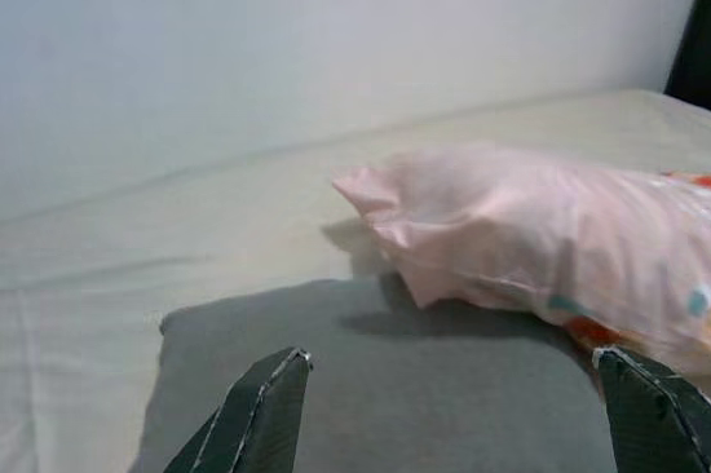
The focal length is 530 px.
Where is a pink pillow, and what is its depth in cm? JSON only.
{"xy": [698, 272], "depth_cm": 44.8}
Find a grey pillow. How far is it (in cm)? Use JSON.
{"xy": [454, 407], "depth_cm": 39.5}
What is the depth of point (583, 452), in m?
0.392
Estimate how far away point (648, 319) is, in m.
0.426
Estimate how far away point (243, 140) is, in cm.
94.0
